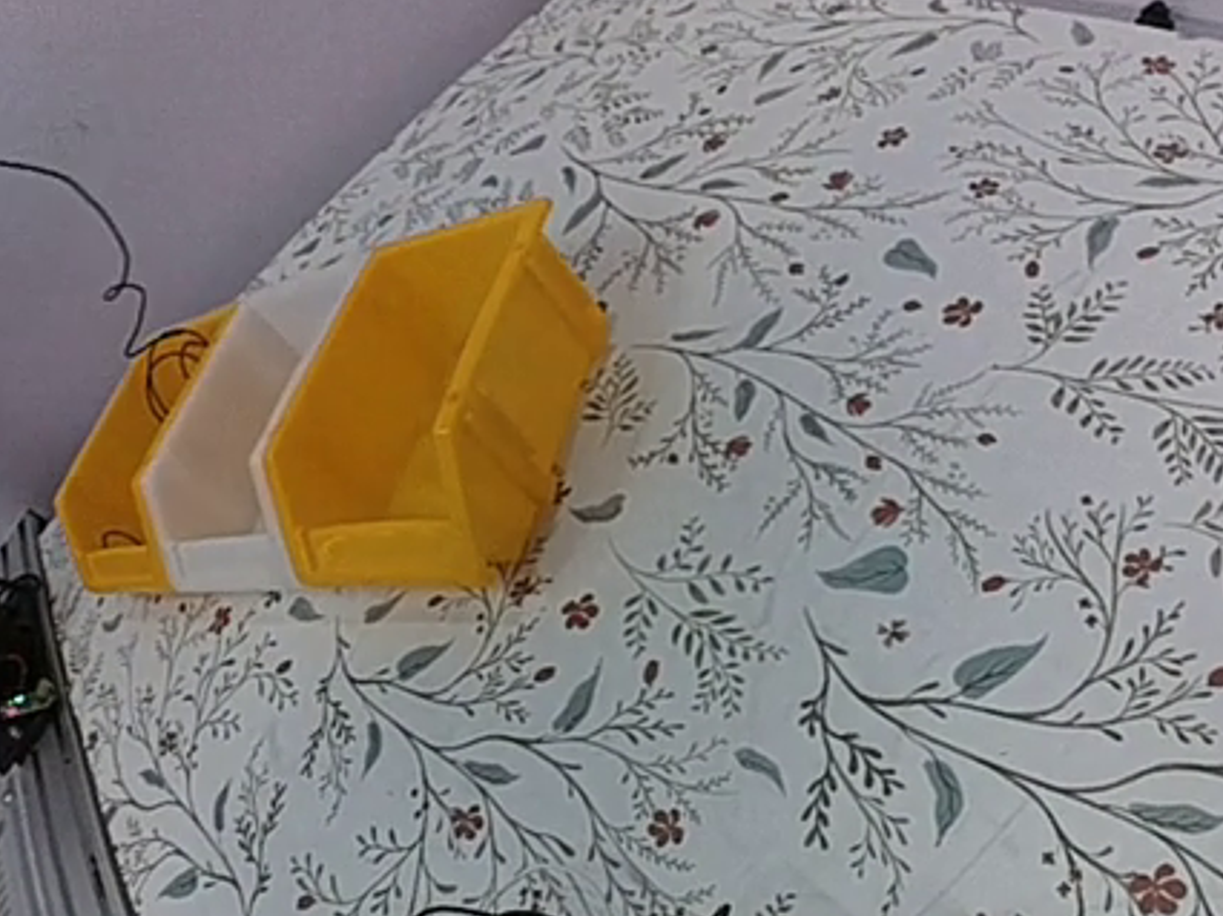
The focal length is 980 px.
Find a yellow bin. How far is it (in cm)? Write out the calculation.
Position in the image: (371, 460)
Endpoints: (346, 584), (548, 219)
Size in the image = √((548 - 346)² + (584 - 219)²) = 417 px
Actual size ≈ 18.9 cm
Distance from the camera = focal length · actual size / size in the image = 980 · 18.9 / 417 = 44.4 cm
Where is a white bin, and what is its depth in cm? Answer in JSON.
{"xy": [199, 483], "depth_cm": 51.1}
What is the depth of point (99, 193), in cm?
70.1
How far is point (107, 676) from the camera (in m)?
0.557
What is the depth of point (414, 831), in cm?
37.8
